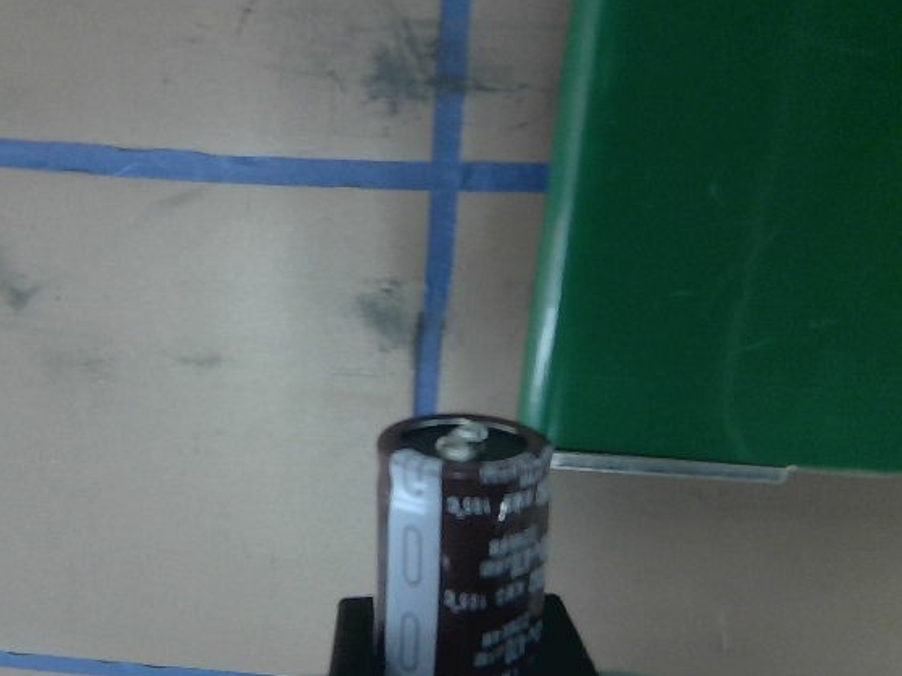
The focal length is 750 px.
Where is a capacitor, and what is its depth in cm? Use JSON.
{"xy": [462, 478], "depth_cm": 12.0}
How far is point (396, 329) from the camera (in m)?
0.289
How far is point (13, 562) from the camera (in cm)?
33.9
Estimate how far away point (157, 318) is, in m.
0.294
